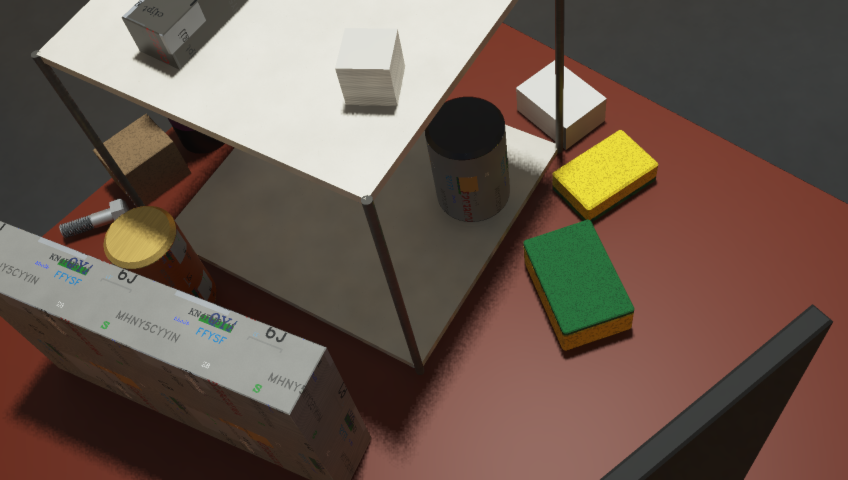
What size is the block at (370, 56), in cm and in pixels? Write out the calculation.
Actual size: about 5.3 cm
Edge pixels: (370, 28), (370, 105)
Size in pixels = 105 - 28 = 77 px
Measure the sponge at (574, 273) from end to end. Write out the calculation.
Actual size: about 10.9 cm
Edge pixels: (555, 230), (602, 337)
Size in pixels = sqrt((602 - 555)^2 + (337 - 230)^2) = 117 px
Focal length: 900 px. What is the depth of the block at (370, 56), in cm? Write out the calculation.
Depth = focal length * actual size / size in pixels = 900 * 5.3 / 77 = 61.9 cm
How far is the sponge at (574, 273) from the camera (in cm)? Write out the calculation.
Depth = focal length * actual size / size in pixels = 900 * 10.9 / 117 = 83.8 cm
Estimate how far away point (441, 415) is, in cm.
80.2
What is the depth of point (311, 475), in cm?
76.5
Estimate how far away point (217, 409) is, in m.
0.708
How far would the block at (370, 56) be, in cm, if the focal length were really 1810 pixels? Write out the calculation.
Depth = focal length * actual size / size in pixels = 1810 * 5.3 / 77 = 124.6 cm
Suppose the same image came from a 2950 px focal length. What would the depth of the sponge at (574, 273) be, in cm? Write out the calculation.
Depth = focal length * actual size / size in pixels = 2950 * 10.9 / 117 = 274.8 cm
